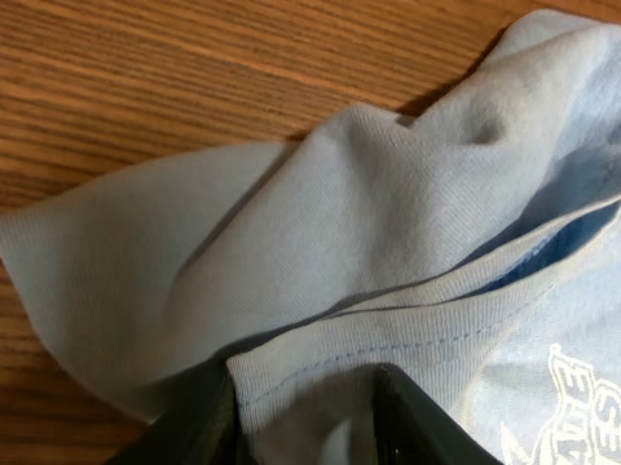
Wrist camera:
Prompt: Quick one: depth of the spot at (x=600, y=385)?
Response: 14.1 cm

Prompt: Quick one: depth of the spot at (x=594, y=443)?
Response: 13.9 cm

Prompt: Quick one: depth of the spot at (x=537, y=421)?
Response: 13.3 cm

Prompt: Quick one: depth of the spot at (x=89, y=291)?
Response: 10.0 cm

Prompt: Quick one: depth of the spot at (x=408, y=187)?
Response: 10.0 cm

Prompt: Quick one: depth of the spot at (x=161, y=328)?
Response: 10.2 cm

